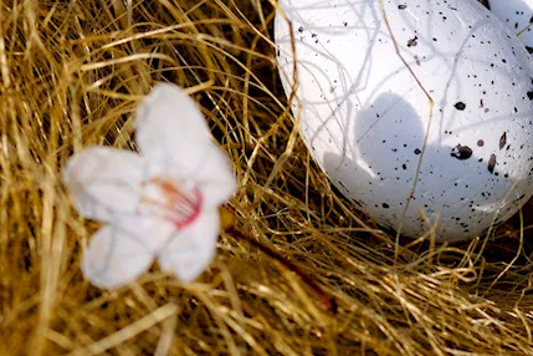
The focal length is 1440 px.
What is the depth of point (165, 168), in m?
0.152
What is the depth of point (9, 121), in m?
0.171
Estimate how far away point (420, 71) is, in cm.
17.7
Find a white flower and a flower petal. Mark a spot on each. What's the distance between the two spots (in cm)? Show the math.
White flower: pixel (152, 194), depth ≈ 15.3 cm
Flower petal: pixel (172, 130), depth ≈ 15.3 cm
Difference across the image ≈ 0.7 cm
Depth difference = 15.3 - 15.3 = 0.0 cm
Total distance = √(difference across the image² + depth difference²) = √(0.7² + 0.0²) = 0.7 cm
